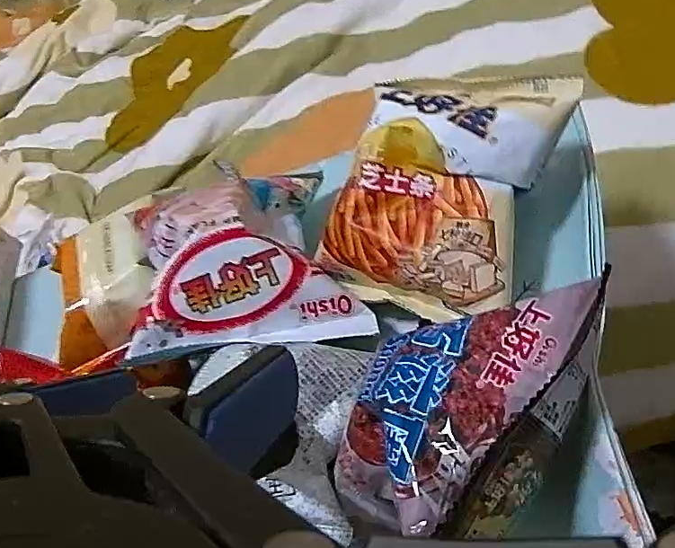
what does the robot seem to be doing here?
It looks like it's reaching in to pick up or sort snack bags, though no bag is clearly gripped yet.
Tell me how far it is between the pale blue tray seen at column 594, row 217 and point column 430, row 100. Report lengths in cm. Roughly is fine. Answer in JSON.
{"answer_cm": 9}
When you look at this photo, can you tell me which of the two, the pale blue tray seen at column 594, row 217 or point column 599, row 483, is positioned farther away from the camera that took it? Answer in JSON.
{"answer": "pale blue tray seen at column 594, row 217"}
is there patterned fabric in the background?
Yes, there's striped fabric with flower shapes behind the snacks.
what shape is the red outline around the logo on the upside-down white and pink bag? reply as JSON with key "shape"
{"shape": "oval"}
